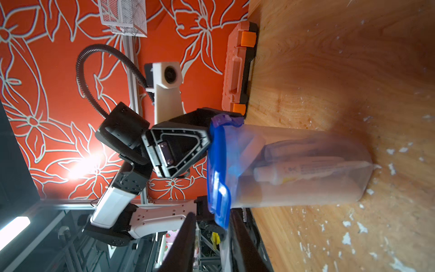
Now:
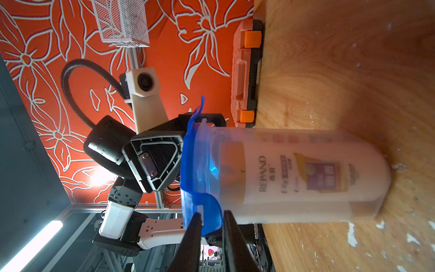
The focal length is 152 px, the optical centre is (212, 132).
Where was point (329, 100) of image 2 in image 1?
[317, 82]
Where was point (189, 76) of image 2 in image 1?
[183, 70]
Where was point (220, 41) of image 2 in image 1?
[215, 41]
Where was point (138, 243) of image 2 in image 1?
[130, 231]
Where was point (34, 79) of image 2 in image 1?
[11, 56]
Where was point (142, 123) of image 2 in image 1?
moved
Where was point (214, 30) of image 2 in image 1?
[210, 29]
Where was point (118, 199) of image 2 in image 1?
moved
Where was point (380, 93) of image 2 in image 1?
[356, 69]
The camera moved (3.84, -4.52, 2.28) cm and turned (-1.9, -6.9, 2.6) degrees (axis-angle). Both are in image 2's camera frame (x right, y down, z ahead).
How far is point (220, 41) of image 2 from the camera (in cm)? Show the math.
In image 1: (215, 41)
Lens distortion: small, but non-square pixels can throw off triangulation
Depth ≈ 55.0 cm
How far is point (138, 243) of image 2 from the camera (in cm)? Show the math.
In image 1: (130, 231)
Lens distortion: small, but non-square pixels can throw off triangulation
Depth ≈ 41.2 cm
